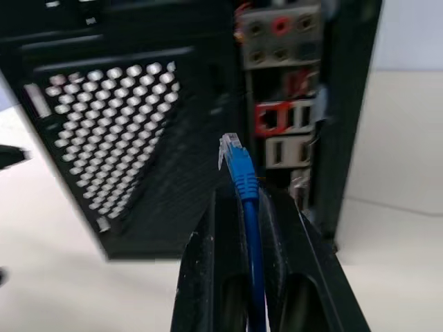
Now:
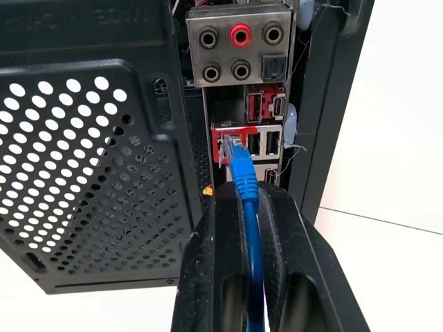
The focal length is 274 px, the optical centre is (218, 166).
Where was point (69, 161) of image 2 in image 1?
[142, 132]
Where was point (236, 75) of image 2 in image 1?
[276, 58]
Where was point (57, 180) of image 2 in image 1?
[130, 149]
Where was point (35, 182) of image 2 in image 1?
[113, 151]
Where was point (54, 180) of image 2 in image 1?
[128, 149]
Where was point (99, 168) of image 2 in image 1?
[164, 138]
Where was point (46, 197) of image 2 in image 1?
[119, 165]
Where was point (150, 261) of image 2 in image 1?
hidden
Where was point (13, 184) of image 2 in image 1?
[95, 153]
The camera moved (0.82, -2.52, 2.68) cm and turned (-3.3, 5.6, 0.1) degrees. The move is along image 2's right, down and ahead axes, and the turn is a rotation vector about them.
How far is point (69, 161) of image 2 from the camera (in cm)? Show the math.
Match in image 1: (142, 132)
Lens distortion: small
Without the rotation = (142, 132) rotated by (3.3, -5.6, -0.1) degrees = (111, 115)
Disparity in y = 115 - 161 = -46 px
Pixels from centre = 115 - 166 = -51 px
Depth = (focal length * move down - pixels from centre * move ahead) / disparity = (274 * (-2.52) - (-51) * 2.68) / (-46) = (-690.48 - (-136.68)) / (-46) = -553.8 / (-46) = 12.0 cm
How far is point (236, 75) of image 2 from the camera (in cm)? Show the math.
Match in image 1: (276, 58)
Lens distortion: small
Without the rotation = (276, 58) rotated by (3.3, -5.6, -0.1) degrees = (249, 41)
Disparity in y = 41 - 75 = -34 px
Pixels from centre = 41 - 166 = -125 px
Depth = (focal length * move down - pixels from centre * move ahead) / disparity = (274 * (-2.52) - (-125) * 2.68) / (-34) = (-690.48 - (-335)) / (-34) = -355.48 / (-34) = 10.5 cm
